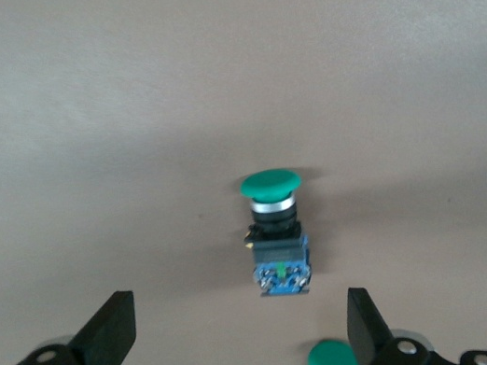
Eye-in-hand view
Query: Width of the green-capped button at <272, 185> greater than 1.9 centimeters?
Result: yes
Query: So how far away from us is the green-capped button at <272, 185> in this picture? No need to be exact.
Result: 22 centimeters
